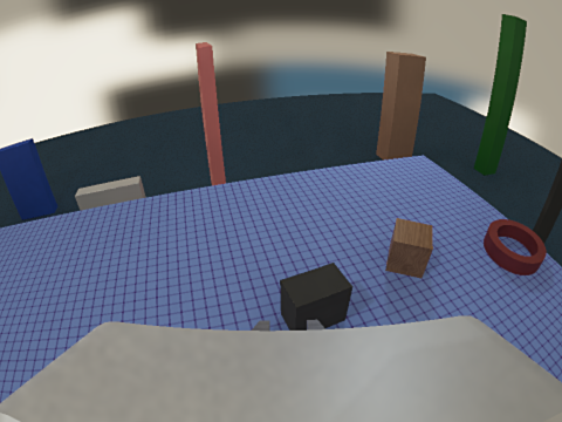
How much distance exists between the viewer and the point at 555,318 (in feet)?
0.930

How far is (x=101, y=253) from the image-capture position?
411 millimetres

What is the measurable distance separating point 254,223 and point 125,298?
0.712ft

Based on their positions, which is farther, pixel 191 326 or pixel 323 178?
pixel 323 178

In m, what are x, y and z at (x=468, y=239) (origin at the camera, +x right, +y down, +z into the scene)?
(0.292, 0.044, 0.425)

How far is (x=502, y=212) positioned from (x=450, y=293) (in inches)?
90.77

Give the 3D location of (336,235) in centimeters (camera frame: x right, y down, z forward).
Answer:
(8.0, 3.5, 44.5)

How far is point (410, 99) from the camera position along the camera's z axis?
7.936ft

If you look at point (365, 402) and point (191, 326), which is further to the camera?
point (191, 326)

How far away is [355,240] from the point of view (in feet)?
1.421

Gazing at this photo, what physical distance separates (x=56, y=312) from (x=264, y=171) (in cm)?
232.8

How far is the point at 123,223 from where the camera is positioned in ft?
1.556

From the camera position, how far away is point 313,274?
30.5 cm

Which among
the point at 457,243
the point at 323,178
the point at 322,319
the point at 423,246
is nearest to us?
the point at 322,319

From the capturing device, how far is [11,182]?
1.858 metres

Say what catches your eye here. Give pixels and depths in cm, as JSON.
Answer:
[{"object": "block", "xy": [315, 297], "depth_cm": 28.1}]

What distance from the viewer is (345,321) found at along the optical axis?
321 mm

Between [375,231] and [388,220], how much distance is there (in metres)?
0.038
